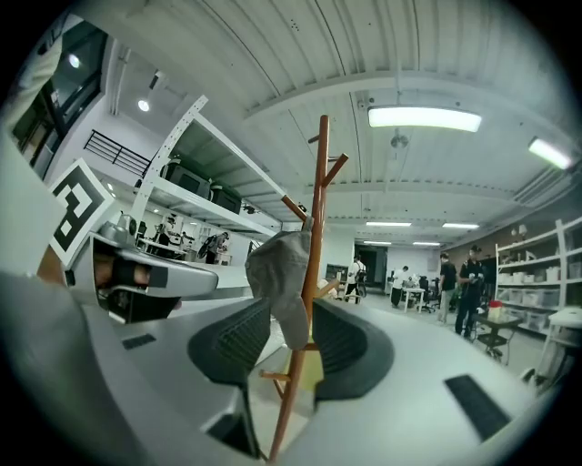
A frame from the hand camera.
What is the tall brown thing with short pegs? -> It is a wooden coat rack.
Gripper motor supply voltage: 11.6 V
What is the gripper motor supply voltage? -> 11.6 V
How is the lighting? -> Bright indoor ceiling lights
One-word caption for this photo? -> Workshop
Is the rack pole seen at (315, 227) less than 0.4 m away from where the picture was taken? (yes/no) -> yes
